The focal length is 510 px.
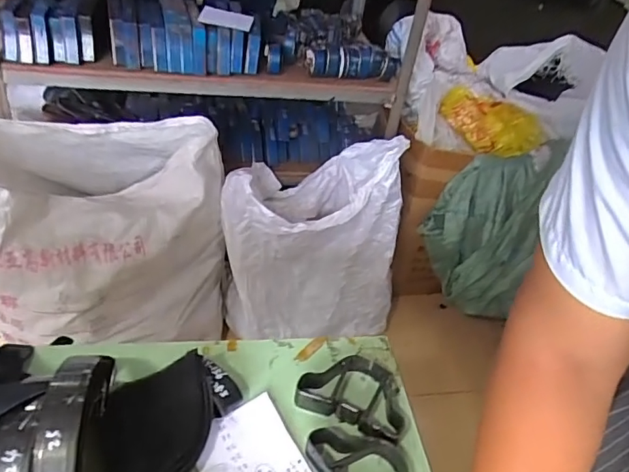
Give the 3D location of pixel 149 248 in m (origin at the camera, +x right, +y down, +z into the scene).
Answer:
(-0.386, 0.028, 1.183)

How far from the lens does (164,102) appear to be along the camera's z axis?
1535mm

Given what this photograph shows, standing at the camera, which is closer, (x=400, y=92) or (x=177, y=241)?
(x=177, y=241)

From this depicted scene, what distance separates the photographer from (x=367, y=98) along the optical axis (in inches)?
56.04

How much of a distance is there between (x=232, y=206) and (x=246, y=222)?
6.4 centimetres

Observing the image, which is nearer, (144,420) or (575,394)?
(575,394)

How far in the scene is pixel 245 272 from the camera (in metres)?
1.44

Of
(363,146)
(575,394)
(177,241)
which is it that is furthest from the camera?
(363,146)

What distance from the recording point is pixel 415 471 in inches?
21.64

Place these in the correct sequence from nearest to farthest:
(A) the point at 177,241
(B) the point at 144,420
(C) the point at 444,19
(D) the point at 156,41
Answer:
(B) the point at 144,420
(D) the point at 156,41
(A) the point at 177,241
(C) the point at 444,19

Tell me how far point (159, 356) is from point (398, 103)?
1.15 meters

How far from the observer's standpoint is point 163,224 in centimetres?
119.0

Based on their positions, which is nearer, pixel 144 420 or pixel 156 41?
pixel 144 420

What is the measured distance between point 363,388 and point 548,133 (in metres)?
1.17

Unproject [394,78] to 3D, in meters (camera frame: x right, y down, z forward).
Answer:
(0.233, -0.460, 1.481)

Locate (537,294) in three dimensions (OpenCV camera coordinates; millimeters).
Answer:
(167, 44, 380)

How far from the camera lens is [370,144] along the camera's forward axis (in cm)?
138.2

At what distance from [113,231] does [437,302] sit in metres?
1.12

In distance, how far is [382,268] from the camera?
149.4cm

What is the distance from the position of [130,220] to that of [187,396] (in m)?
0.72

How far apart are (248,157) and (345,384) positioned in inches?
41.53

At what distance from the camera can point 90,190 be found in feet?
4.50

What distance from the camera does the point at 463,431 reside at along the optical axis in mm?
1453
